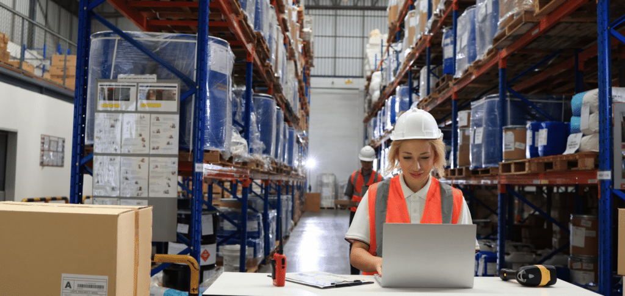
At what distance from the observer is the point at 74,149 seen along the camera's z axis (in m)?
3.68

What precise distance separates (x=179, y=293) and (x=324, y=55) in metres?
22.3

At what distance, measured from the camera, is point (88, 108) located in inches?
145

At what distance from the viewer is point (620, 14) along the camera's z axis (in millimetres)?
4625

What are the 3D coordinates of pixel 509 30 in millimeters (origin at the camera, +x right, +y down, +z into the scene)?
(2097, -1245, 4957)

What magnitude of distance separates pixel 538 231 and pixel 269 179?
4.30 meters

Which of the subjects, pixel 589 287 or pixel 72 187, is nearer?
pixel 72 187

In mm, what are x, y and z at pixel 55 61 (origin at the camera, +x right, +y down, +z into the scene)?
(-6365, -2129, 11547)

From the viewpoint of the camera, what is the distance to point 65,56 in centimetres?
1091

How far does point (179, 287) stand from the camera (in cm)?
478

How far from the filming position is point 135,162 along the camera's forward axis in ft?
11.6

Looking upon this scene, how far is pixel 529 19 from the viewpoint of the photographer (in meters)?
4.52

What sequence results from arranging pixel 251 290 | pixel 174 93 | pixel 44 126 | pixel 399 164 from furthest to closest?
pixel 44 126
pixel 174 93
pixel 399 164
pixel 251 290

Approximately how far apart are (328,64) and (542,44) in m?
20.1

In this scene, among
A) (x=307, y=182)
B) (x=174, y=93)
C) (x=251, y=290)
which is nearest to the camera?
(x=251, y=290)

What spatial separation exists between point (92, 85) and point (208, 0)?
1.13m

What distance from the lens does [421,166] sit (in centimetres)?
254

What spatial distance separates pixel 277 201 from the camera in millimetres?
9602

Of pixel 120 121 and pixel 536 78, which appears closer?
pixel 120 121

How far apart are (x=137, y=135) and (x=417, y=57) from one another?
7.14m

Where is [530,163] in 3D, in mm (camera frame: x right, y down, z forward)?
(2191, 154, 4699)

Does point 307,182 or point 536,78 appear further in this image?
point 307,182

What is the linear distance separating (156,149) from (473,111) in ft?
13.8
